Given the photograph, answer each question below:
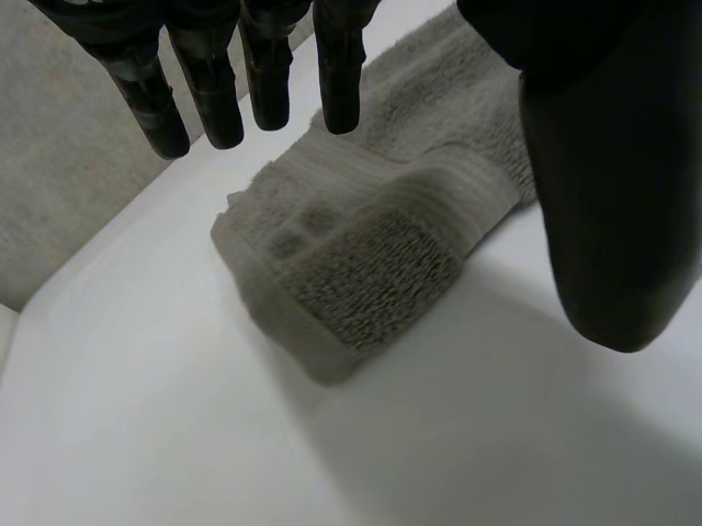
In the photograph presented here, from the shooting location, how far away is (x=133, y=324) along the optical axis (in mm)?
325

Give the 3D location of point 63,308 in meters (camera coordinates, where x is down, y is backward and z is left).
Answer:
(0.044, -0.451, 0.306)

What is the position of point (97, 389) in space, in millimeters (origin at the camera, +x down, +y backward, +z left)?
(85, -293, 175)

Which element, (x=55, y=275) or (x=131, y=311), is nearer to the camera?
(x=131, y=311)

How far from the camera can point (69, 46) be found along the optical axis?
0.510 m

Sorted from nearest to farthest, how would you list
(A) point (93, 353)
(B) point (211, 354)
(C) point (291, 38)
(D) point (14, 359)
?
(B) point (211, 354)
(A) point (93, 353)
(D) point (14, 359)
(C) point (291, 38)

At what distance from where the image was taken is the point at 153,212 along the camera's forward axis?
0.492 m

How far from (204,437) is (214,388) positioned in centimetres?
2.6

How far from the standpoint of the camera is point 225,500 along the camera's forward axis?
181 mm

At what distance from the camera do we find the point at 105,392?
0.933 feet

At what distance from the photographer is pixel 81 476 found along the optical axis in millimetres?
244

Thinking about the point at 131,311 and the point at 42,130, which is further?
the point at 42,130

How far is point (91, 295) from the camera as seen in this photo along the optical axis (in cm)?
42.5

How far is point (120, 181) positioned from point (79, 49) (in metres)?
0.161

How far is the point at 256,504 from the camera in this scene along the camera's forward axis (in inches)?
6.78

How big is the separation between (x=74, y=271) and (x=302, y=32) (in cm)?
45.9

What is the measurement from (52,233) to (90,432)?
0.406m

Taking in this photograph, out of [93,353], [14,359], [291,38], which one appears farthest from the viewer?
[291,38]

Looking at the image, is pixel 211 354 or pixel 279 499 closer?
pixel 279 499

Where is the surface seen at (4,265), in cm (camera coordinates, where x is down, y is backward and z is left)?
(-0.1, -54.9, 44.7)

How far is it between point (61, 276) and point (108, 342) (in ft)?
0.909

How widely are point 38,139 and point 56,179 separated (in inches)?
1.96

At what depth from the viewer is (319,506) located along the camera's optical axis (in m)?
0.157
